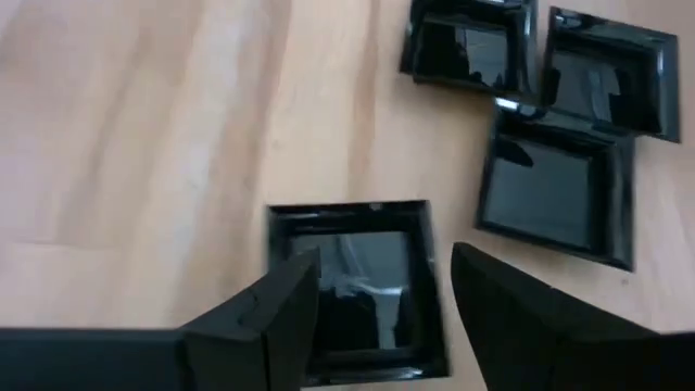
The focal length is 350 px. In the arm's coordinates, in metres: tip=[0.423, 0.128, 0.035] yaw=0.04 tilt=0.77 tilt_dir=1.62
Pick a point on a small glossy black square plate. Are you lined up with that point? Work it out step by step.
Small glossy black square plate: at (611, 59)
Where the gripper would land if it went straight down: (376, 275)
Error right in the picture ≈ 0.121 m
Error up in the picture ≈ 0.107 m
Picture right, in the arm's axes = (cos(yaw), sin(yaw)) = (cos(0.04), sin(0.04)) = (0.999, 0.040)
Picture up, in the arm's axes = (-sin(yaw), cos(yaw)) = (-0.040, 0.999)
Move = error right × picture right + error up × picture up = 0.121 × (0.999, 0.040) + 0.107 × (-0.040, 0.999) = (0.117, 0.112) m
New position = tip + move = (0.423, 0.128) + (0.117, 0.112) = (0.540, 0.240) m
Length of the move = √(0.117² + 0.112²) = 0.162 m
Lined up (within 0.02 m)? 0.162 ≥ 0.02, so no
